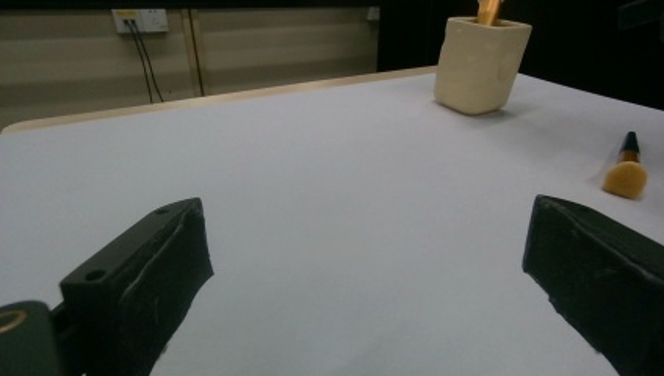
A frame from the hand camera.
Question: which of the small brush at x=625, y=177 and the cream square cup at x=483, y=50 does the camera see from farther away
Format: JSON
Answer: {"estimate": "cream square cup"}

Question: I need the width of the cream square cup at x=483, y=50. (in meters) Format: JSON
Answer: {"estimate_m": 0.095}

